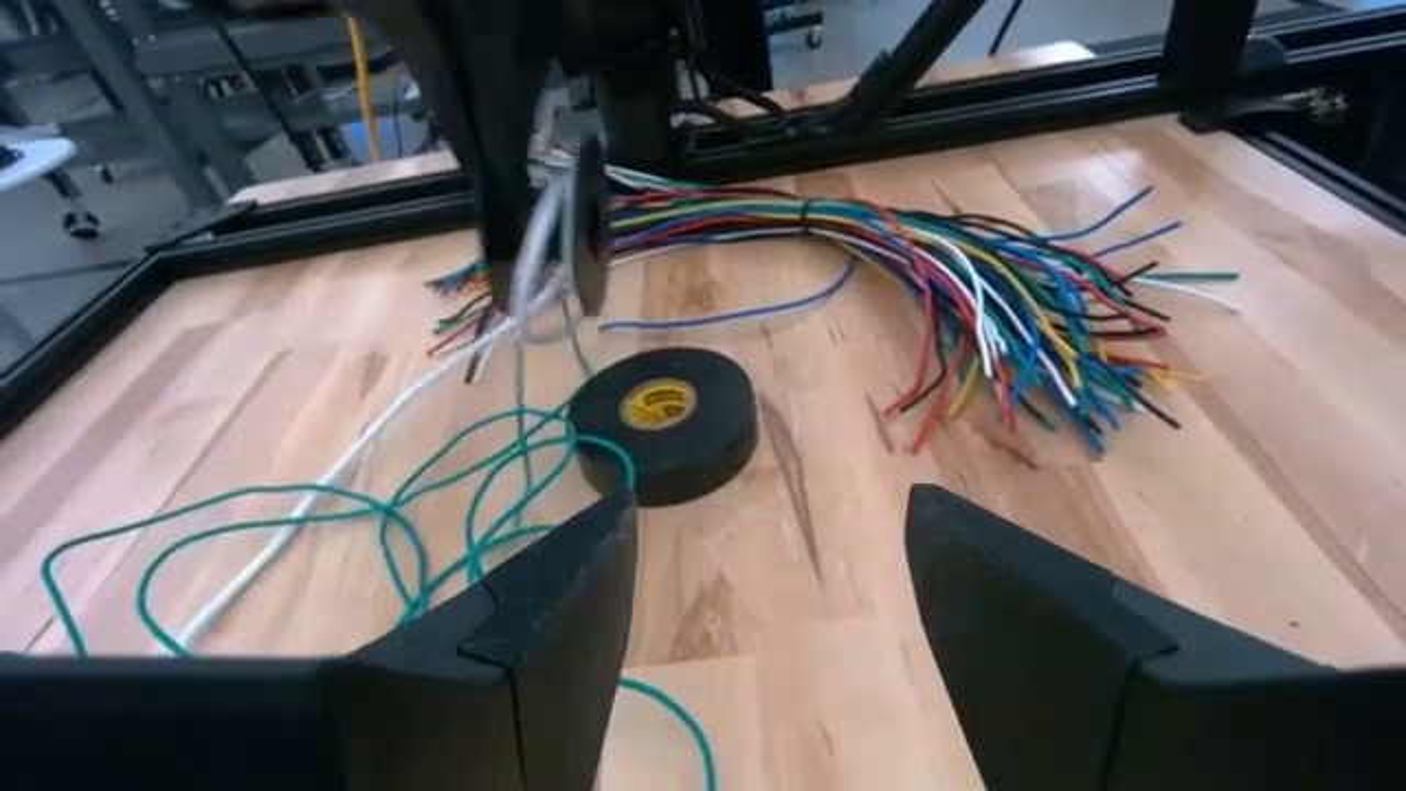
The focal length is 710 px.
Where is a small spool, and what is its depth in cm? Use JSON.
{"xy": [666, 403], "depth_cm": 29.2}
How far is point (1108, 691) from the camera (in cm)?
6.1
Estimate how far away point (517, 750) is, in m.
0.062
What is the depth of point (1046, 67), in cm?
50.3
